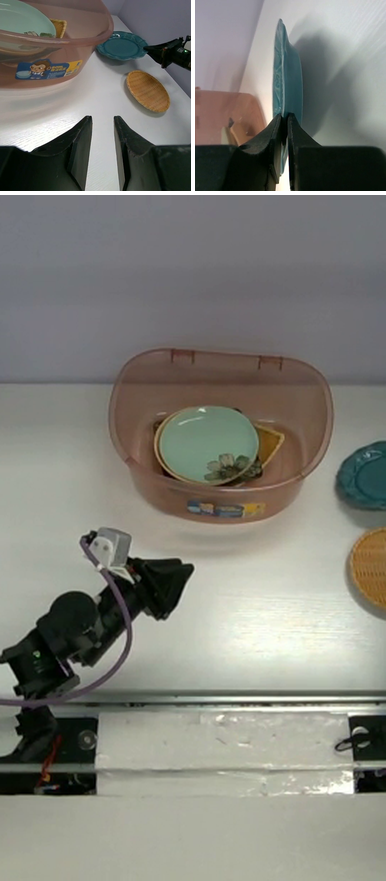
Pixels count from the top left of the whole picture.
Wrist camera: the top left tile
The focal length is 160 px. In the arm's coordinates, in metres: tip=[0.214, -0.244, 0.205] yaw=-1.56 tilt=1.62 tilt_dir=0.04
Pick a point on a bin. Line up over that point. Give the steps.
Bin: at (78, 45)
Going straight down, the gripper lands at: (55, 178)
Gap right in the image ≈ -0.032 m (measured parallel to the ground, though from here the point appears right of the landing spot)
Gap up in the image ≈ 0.177 m
Image right, in the arm's axes = (cos(yaw), sin(yaw)) = (cos(-1.56), sin(-1.56)) = (0.011, -1.000)
Image up, in the arm's axes = (-sin(yaw), cos(yaw)) = (1.000, 0.011)
Move = gap right * image right + gap up * image up = -0.032 * (0.011, -1.000) + 0.177 * (1.000, 0.011) = (0.177, 0.034) m
New position = tip + move = (0.214, -0.244) + (0.177, 0.034) = (0.391, -0.210) m
Length of the move = sqrt(0.177^2 + 0.034^2) = 0.180 m
Lined up already (within 0.02 m)? 0.180 >= 0.02, so no
